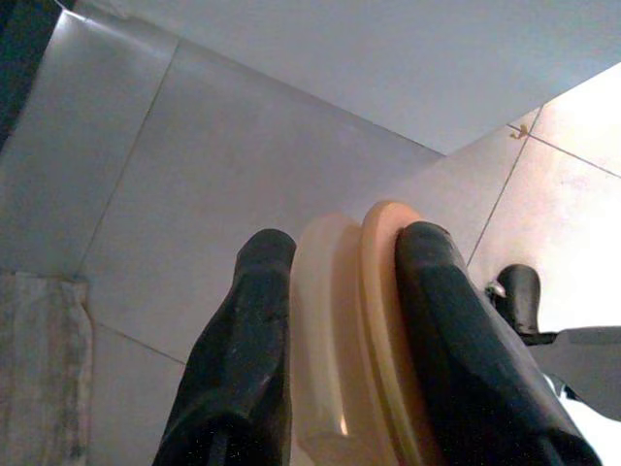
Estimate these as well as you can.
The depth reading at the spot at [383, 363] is 6.5 centimeters.
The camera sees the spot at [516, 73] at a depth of 33.0 centimeters.
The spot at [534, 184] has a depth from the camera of 62.3 centimeters.
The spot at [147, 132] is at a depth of 64.4 centimeters.
